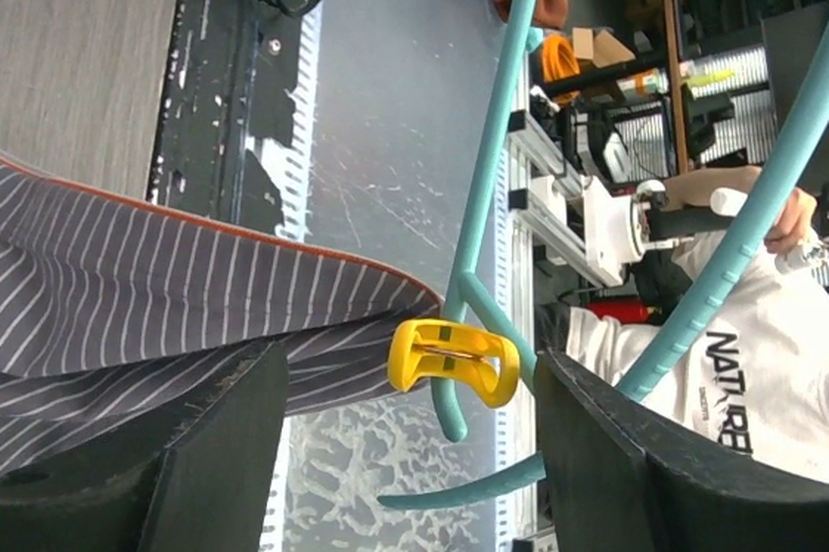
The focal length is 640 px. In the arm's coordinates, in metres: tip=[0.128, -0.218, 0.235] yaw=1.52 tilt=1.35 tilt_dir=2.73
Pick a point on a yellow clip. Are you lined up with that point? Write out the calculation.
Yellow clip: at (441, 349)
Where the gripper would land if lowered vertically: (406, 363)
Error right in the image: about 0.003 m
Error up in the image: about 0.003 m
Image right, in the arm's axes = (cos(yaw), sin(yaw)) = (cos(1.52), sin(1.52)) = (0.051, 0.999)
Image up, in the arm's axes = (-sin(yaw), cos(yaw)) = (-0.999, 0.051)
Move = error right * image right + error up * image up = 0.003 * (0.051, 0.999) + 0.003 * (-0.999, 0.051) = (-0.003, 0.003) m
Goal = tip + move = (0.128, -0.218) + (-0.003, 0.003) = (0.125, -0.215) m
Distance to move = sqrt((-0.003)^2 + 0.003^2) = 0.004 m
Lined up (within 0.02 m)? 0.004 < 0.02, so yes
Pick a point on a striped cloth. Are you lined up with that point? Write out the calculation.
Striped cloth: at (19, 304)
Where the gripper would land if lowered vertically: (406, 363)
Error right in the image: about 0.003 m
Error up in the image: about 0.040 m
Image right, in the arm's axes = (cos(yaw), sin(yaw)) = (cos(1.52), sin(1.52)) = (0.051, 0.999)
Image up, in the arm's axes = (-sin(yaw), cos(yaw)) = (-0.999, 0.051)
Move = error right * image right + error up * image up = 0.003 * (0.051, 0.999) + 0.040 * (-0.999, 0.051) = (-0.040, 0.005) m
Goal = tip + move = (0.128, -0.218) + (-0.040, 0.005) = (0.088, -0.213) m
Distance to move = sqrt((-0.040)^2 + 0.005^2) = 0.040 m
Lined up (within 0.02 m)? 0.040 >= 0.02, so no
